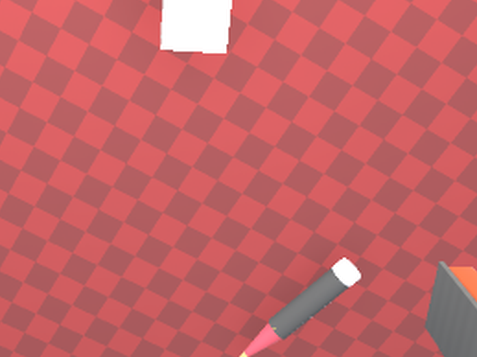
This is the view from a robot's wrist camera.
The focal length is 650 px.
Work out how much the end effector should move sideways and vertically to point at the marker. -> About 3.8 inches right and 7.4 inches down.
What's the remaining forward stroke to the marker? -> Roughly 10.1 inches.
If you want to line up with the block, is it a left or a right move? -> The block? right.
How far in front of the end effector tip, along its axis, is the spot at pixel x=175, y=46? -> Roughly 9.5 inches.
